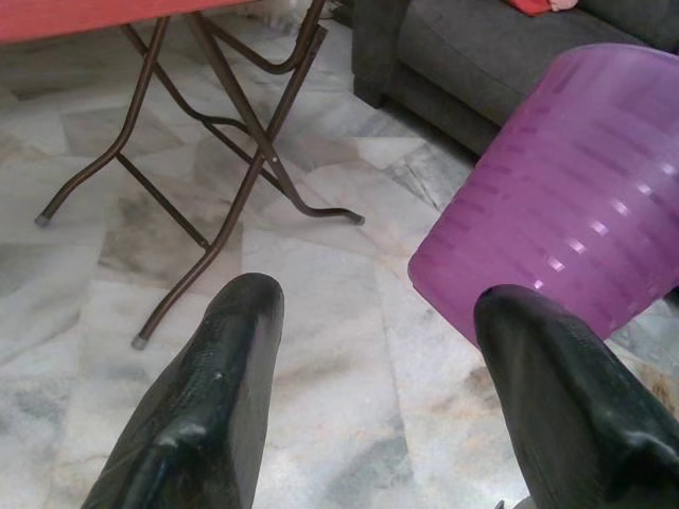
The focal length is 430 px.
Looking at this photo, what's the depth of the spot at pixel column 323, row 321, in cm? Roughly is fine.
Approx. 94cm

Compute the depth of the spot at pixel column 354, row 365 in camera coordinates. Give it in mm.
Approx. 889mm

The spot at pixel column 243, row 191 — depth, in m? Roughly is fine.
Approx. 0.74m

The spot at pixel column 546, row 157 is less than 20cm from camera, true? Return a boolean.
True

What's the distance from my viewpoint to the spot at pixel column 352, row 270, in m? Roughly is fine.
Approx. 1.04m

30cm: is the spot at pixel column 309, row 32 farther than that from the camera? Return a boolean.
True

